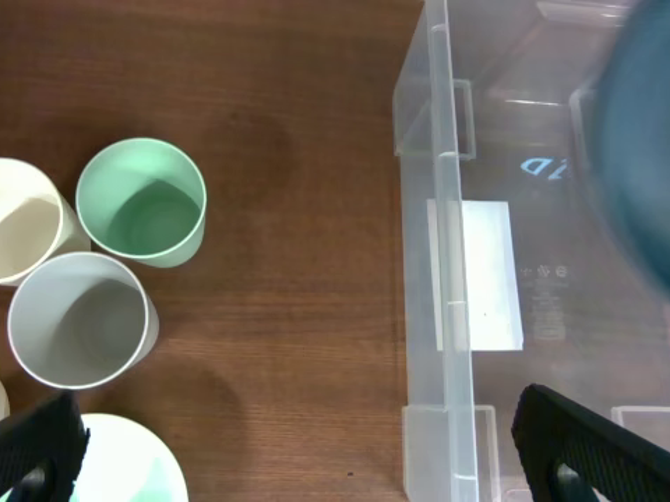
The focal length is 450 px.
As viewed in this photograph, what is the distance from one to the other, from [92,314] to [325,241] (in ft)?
0.603

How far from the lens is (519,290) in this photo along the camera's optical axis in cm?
38.3

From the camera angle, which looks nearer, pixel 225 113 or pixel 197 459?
pixel 197 459

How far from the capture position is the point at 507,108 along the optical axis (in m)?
0.425

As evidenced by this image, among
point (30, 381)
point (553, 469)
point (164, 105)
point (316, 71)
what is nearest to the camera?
point (553, 469)

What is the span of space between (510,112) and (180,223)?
0.309m

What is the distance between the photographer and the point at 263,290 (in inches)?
13.77

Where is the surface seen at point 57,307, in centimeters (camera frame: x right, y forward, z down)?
(-18.2, 28.4, 3.7)

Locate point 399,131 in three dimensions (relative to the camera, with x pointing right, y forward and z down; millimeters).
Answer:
(54, 386, -100)

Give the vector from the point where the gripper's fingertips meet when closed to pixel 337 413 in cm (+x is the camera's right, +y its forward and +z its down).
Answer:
(0.8, 24.3, 8.7)

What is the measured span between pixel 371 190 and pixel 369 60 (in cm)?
12.6

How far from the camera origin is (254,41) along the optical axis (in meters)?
0.402

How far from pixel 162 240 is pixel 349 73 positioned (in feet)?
0.725

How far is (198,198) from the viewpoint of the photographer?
32.1 centimetres

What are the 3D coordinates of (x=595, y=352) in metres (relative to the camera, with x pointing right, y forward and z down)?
(0.212, 0.382, 0.083)

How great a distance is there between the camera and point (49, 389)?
307 mm

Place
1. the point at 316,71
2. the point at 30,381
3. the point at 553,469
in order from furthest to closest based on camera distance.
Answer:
1. the point at 316,71
2. the point at 30,381
3. the point at 553,469

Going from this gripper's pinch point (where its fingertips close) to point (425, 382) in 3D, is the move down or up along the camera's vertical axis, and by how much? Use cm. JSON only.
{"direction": "down", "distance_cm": 6.1}

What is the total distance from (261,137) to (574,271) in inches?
11.32

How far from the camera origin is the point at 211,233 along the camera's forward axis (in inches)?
13.93

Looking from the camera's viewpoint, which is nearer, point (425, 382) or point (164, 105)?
point (425, 382)

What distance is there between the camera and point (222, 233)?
0.355 meters

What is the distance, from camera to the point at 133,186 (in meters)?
0.317

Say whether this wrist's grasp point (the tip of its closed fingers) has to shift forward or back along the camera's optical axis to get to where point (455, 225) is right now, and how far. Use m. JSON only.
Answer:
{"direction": "forward", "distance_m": 0.144}

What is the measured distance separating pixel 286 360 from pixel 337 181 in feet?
0.496

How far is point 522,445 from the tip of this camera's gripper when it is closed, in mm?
47

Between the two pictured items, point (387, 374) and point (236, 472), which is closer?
point (236, 472)
